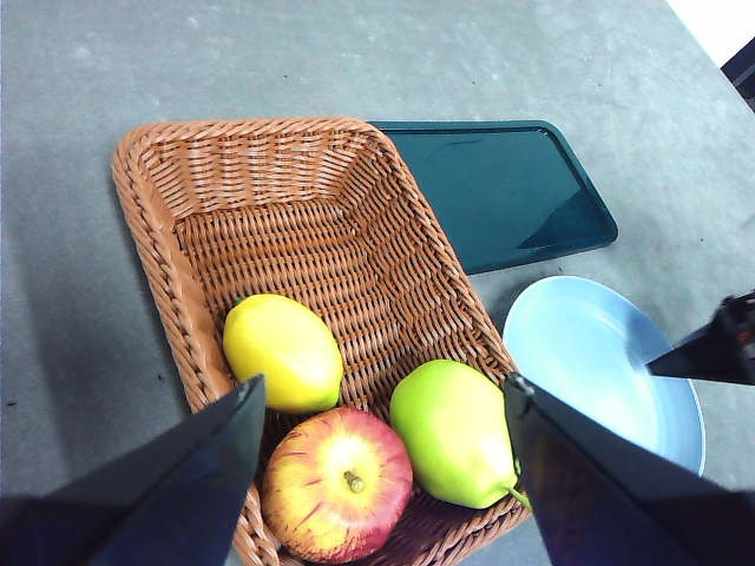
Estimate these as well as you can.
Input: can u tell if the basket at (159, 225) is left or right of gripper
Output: left
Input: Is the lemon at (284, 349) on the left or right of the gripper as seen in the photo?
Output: left
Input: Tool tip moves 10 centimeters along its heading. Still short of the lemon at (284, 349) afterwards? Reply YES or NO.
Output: YES
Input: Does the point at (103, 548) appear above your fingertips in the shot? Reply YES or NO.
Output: NO
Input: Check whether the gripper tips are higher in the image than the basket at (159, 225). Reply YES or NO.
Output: NO
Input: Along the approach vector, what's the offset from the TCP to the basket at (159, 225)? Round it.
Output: 7 inches
